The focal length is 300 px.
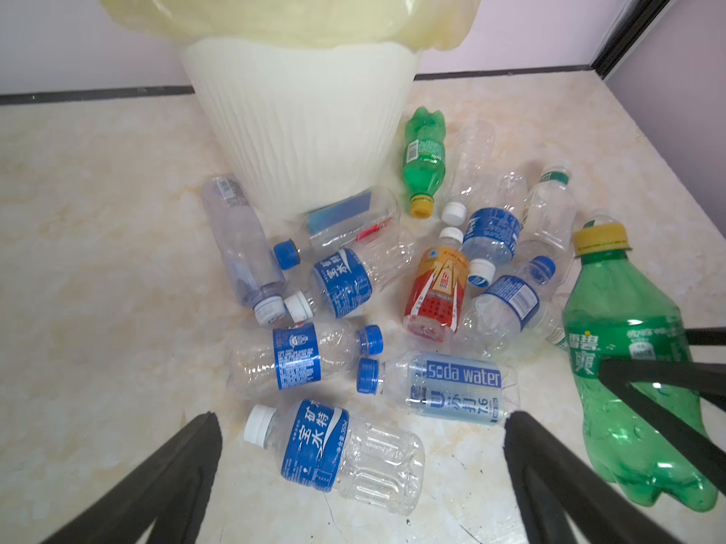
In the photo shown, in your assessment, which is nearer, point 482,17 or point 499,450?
point 499,450

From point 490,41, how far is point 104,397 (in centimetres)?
79.4

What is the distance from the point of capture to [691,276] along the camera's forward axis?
459 millimetres

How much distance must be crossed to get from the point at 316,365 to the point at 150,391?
180mm

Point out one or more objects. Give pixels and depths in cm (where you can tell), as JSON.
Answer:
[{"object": "blue-labelled bottle", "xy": [333, 448], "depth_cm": 26.4}, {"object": "soda water bottle", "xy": [451, 389]}]

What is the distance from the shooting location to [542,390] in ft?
1.208

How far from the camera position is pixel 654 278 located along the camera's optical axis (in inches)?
17.70

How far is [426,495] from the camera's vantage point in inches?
12.39

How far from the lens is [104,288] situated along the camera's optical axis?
34.8cm

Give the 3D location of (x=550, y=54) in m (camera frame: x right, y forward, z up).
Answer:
(0.405, 0.643, 0.441)

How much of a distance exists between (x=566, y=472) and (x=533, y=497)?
0.019 meters

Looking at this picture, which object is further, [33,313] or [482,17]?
[482,17]

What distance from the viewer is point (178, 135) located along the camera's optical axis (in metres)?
0.442

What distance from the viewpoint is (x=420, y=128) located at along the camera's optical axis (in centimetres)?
43.1

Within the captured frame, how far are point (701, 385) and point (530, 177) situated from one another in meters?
0.411

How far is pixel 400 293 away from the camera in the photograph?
0.392 meters

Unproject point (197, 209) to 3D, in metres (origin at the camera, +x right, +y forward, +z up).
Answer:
(-0.221, 0.400, 0.079)

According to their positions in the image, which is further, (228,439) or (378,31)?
(228,439)
